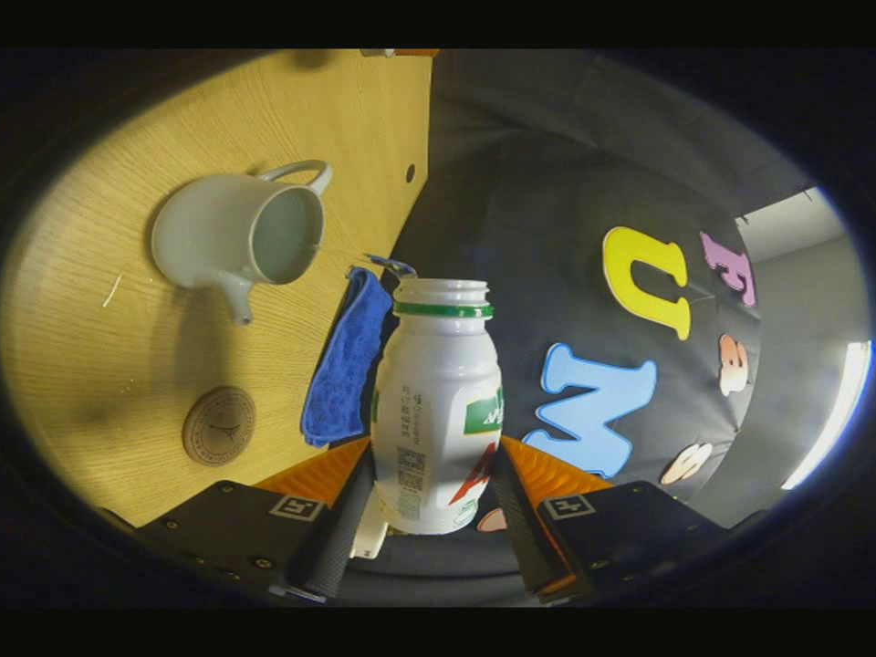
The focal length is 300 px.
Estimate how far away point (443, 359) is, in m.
0.101
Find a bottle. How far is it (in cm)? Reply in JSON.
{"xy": [435, 416], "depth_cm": 10.3}
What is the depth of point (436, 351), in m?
0.101
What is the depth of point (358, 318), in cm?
38.3
